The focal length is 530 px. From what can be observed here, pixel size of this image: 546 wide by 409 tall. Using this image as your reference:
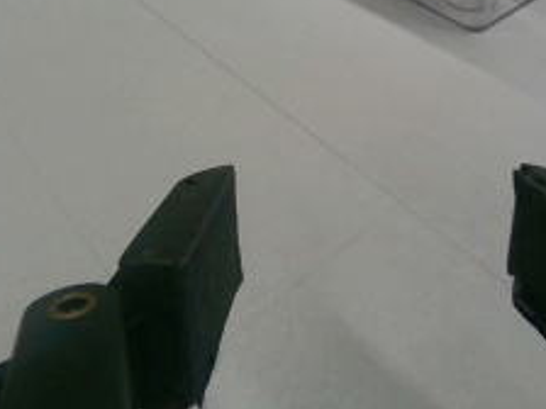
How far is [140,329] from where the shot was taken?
0.246 ft

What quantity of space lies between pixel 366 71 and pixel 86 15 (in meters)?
0.157

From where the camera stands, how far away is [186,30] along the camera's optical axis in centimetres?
27.0

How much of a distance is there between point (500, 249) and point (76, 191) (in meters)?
0.155

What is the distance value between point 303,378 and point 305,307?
0.022 m

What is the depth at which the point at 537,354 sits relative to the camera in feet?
0.488

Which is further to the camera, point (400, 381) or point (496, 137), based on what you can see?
point (496, 137)

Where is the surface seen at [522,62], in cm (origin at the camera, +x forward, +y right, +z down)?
(22.8, 11.4, -6.5)

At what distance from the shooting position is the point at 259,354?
0.160 m

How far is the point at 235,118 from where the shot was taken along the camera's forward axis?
0.739ft

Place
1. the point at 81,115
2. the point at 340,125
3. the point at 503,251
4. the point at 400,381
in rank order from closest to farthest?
the point at 400,381 < the point at 503,251 < the point at 340,125 < the point at 81,115

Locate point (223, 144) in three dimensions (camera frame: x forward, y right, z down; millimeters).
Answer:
(216, -19, -24)

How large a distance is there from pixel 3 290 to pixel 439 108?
6.87 inches

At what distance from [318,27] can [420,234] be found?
5.17 inches

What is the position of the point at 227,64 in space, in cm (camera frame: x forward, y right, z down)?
(24.9, -2.1, -6.6)

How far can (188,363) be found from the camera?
7.6 centimetres

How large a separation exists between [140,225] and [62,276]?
3.0cm

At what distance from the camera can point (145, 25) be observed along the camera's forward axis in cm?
27.7

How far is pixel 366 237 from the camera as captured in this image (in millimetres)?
180

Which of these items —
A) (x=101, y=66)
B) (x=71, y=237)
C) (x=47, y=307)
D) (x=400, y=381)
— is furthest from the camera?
(x=101, y=66)

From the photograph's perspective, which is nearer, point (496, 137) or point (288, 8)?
point (496, 137)

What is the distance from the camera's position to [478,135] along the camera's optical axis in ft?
0.668

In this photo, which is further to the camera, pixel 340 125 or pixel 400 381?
pixel 340 125
